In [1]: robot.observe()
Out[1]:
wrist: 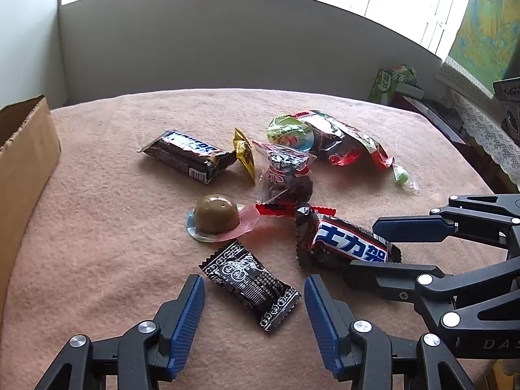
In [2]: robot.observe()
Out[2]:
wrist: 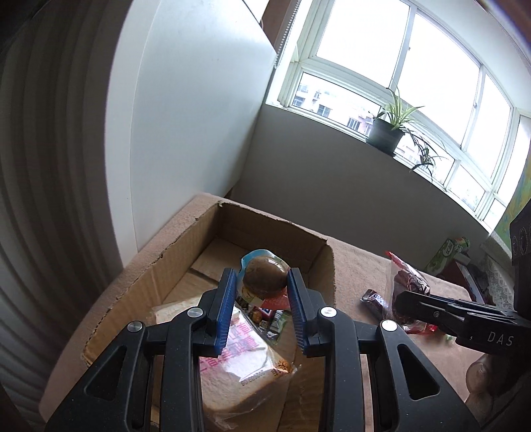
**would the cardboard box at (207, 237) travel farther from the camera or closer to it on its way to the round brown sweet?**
Closer

